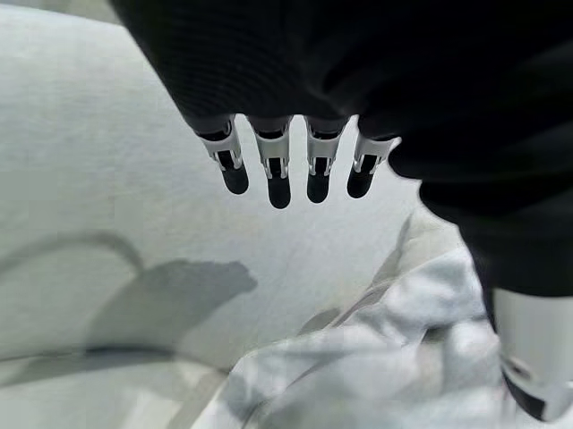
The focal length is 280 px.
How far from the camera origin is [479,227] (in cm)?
6.4

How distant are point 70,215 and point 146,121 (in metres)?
0.078

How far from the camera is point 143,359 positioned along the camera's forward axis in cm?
26.7

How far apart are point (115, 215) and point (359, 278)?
25.4cm

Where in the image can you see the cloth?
[385, 358]

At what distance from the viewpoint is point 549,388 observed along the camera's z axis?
0.085m

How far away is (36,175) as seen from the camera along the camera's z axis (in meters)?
0.162

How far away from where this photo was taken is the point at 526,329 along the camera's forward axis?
76mm

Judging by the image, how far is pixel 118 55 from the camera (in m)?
0.158

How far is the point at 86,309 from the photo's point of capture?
0.716 ft

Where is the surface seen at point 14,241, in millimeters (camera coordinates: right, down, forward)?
(-170, 7, 171)

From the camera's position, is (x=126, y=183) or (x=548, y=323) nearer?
(x=548, y=323)

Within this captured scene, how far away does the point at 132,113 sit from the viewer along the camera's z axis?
0.172m

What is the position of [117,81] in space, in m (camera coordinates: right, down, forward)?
(-0.101, -0.086, 0.163)

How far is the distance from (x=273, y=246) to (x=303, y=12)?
0.746 feet

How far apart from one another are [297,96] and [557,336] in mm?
91

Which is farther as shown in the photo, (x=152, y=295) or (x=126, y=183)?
(x=152, y=295)

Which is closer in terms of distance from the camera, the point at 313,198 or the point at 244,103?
the point at 244,103
